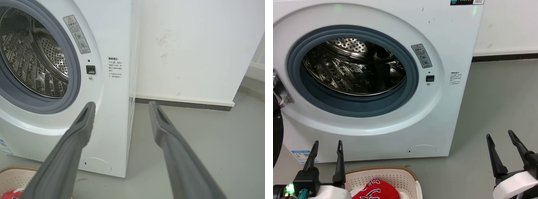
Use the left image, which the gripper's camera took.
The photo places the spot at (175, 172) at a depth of 0.071 m.
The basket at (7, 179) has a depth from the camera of 0.433 m.
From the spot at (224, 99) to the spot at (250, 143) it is 0.313 m.
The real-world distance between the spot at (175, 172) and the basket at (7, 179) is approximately 0.648 m.
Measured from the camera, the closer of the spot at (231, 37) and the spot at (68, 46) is the spot at (68, 46).
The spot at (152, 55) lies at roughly 0.876 m from the camera.
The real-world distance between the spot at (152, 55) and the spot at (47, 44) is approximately 0.619 m.
